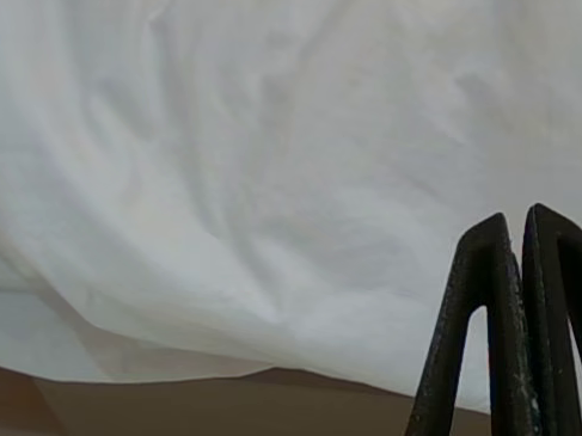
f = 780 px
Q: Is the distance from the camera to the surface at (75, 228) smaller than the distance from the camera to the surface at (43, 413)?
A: Yes.
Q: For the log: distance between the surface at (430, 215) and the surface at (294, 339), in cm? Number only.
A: 9.1
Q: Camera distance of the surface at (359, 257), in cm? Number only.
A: 38.3
